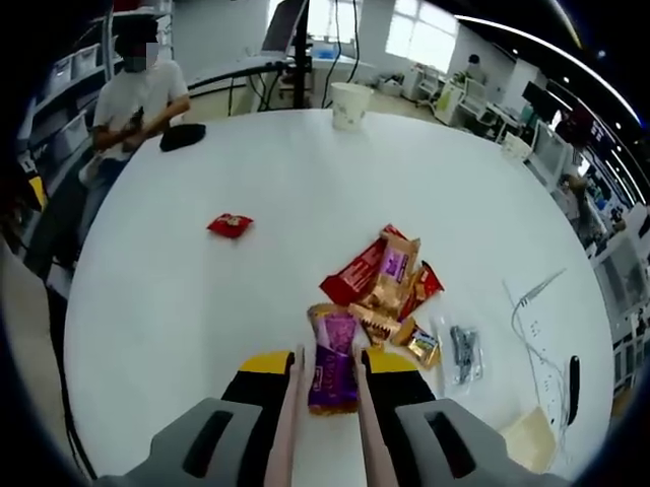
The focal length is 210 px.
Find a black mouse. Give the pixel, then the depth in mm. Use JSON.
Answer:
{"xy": [183, 135], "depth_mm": 286}

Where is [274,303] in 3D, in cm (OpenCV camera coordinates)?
(-4.3, 4.2, 16.4)

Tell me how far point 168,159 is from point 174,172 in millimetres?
62

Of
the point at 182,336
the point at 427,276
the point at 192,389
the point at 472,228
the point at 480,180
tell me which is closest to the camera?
the point at 192,389

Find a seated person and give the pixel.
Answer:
(137, 96)

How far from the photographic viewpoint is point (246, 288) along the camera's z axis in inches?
6.62

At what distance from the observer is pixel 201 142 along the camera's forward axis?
301 mm

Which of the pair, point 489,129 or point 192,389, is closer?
point 192,389

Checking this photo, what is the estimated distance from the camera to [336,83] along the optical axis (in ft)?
0.988

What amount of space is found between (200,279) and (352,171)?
22.2cm

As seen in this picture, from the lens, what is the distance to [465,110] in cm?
220.1

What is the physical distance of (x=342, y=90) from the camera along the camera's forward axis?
0.284 meters

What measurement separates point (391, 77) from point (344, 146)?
4645 mm

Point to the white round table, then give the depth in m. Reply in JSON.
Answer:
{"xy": [254, 304], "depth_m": 0.161}

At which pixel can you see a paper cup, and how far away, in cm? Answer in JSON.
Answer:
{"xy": [350, 103], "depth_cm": 30.1}

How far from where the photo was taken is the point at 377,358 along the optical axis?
9.2 cm

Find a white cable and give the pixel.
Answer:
[534, 292]

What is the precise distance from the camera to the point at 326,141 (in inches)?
12.34

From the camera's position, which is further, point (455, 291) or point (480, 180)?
point (480, 180)

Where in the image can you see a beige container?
[533,437]

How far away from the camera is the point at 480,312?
0.173m

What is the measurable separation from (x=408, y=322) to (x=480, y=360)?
0.274 ft

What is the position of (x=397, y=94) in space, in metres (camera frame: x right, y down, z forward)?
(1.368, -3.095, 3.266)
